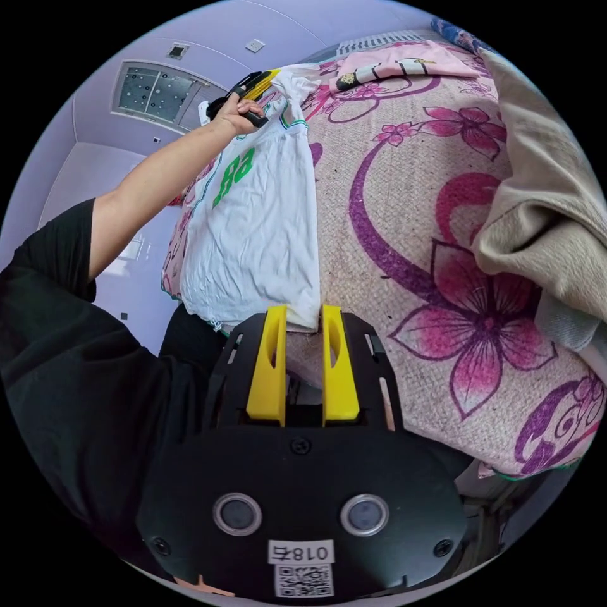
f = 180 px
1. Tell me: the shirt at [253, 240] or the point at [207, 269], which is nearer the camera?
shirt at [253, 240]
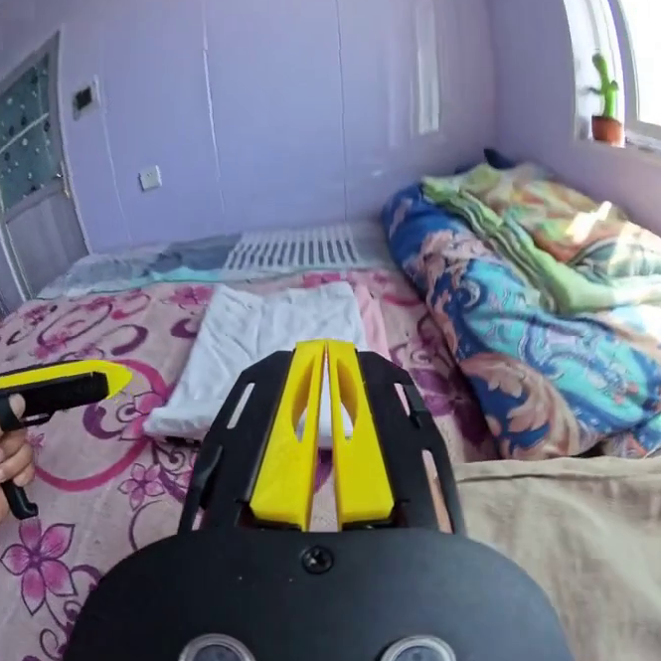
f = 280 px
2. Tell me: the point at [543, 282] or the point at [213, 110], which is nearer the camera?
point at [543, 282]
